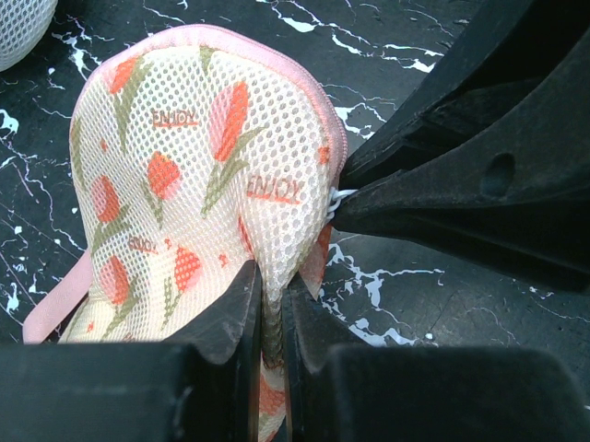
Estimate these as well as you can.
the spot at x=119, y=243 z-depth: 8.0 inches
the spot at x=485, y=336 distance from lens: 10.2 inches
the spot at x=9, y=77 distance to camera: 12.8 inches
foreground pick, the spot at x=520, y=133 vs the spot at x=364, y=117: the spot at x=520, y=133
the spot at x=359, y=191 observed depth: 5.0 inches
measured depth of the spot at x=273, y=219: 4.8 inches
